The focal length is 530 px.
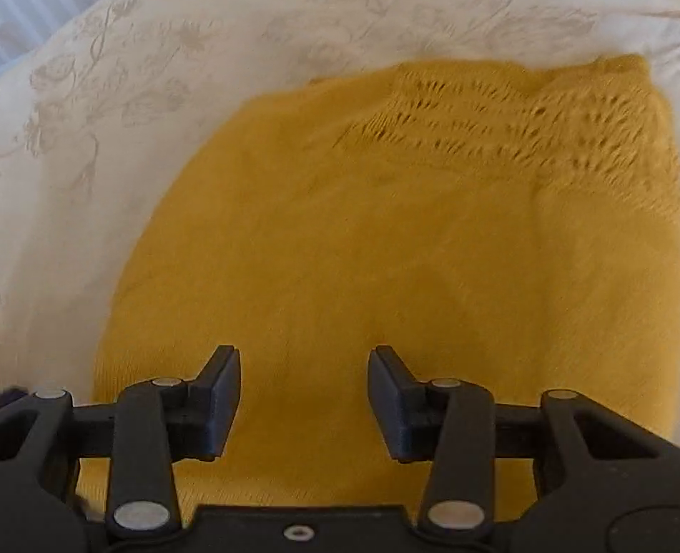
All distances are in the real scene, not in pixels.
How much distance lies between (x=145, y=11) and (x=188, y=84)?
15.6 cm

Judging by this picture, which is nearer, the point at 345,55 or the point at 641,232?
the point at 641,232

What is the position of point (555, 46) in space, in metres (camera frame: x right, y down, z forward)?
(0.115, -0.118, 0.246)

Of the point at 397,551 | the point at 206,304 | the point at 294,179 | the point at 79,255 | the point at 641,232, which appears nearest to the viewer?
the point at 397,551

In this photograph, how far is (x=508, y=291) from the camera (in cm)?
16.6

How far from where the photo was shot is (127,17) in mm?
444

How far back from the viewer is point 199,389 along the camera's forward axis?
10.7 cm

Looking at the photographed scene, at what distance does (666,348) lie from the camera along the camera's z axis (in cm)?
14.2

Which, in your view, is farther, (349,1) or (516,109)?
(349,1)

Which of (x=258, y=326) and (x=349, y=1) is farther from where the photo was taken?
(x=349, y=1)

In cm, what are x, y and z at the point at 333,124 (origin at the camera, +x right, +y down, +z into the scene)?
(-0.3, -7.0, 23.8)

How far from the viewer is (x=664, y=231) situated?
16.0cm

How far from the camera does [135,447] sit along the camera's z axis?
0.07m

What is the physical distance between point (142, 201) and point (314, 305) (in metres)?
0.17

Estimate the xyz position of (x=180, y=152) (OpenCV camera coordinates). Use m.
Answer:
(-0.099, -0.077, 0.317)

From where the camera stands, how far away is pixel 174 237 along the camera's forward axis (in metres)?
0.22

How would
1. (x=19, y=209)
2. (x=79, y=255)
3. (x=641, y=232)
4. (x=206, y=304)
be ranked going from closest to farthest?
(x=641, y=232) < (x=206, y=304) < (x=79, y=255) < (x=19, y=209)

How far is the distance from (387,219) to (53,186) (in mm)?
276

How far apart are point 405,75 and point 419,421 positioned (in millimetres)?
190

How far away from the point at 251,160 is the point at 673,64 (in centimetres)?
21.4

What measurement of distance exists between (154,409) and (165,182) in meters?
0.24

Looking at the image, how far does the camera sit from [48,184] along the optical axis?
13.85 inches

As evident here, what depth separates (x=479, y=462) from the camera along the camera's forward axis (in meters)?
0.07
